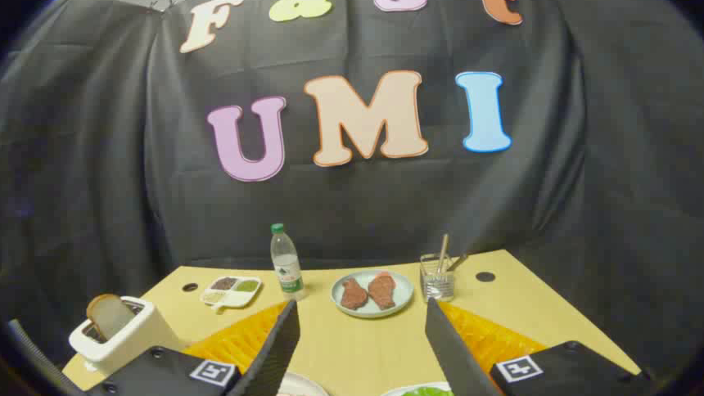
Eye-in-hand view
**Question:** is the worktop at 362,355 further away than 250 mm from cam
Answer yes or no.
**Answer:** Yes.

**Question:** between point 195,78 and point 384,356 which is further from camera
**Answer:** point 195,78

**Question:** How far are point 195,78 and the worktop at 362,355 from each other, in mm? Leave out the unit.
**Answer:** 1096

